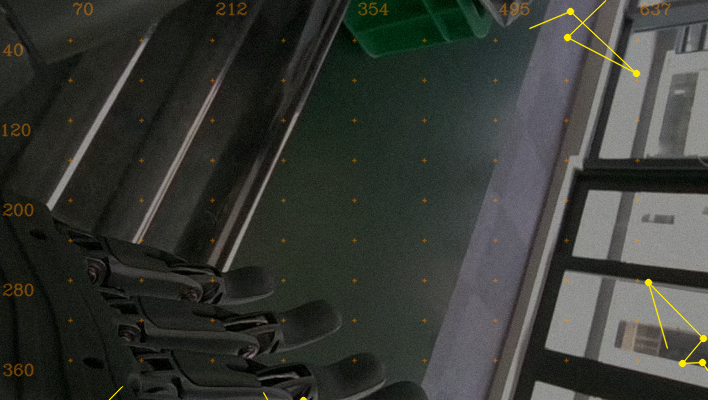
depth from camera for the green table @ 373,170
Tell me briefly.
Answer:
It's about 1.7 ft away.
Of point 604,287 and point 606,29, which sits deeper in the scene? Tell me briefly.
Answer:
Point 606,29, it's more distant.
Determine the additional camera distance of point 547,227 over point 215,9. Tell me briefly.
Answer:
That's about 8.3 ft.
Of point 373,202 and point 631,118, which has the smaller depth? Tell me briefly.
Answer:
Point 373,202 is closer to the camera.
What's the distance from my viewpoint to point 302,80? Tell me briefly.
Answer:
It's about 1.0 ft away.
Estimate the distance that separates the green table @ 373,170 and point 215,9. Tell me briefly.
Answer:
I'd say 0.9 ft.
